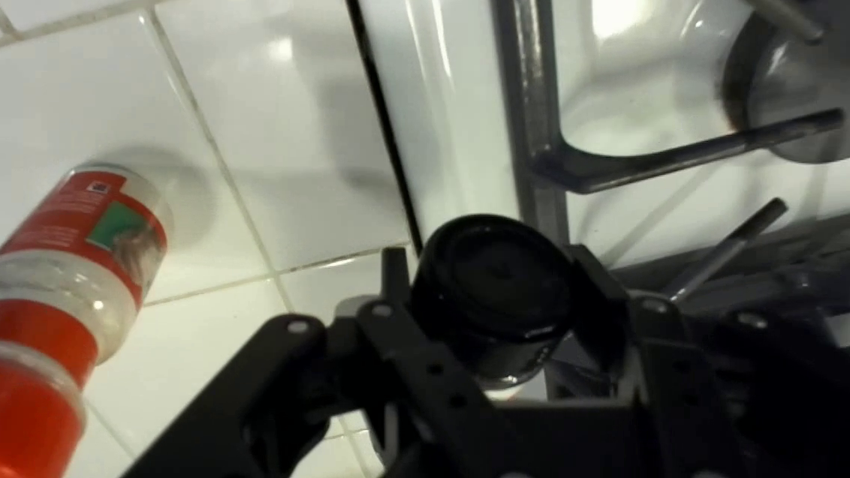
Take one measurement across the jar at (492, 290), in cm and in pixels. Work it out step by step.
True size ≈ 4.5 cm
Endpoints: (434, 232), (553, 351)
Size in pixels = √((553 − 434)² + (351 − 232)²) = 168 px
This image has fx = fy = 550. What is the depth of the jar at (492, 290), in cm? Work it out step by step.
Depth = focal length × true size ÷ size in pixels = 550 × 4.5 ÷ 168 = 14.7 cm
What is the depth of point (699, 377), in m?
0.09
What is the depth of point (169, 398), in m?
0.26
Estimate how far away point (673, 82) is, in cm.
22.8
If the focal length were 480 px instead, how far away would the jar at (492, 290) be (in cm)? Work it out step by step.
Depth = focal length × true size ÷ size in pixels = 480 × 4.5 ÷ 168 = 12.9 cm
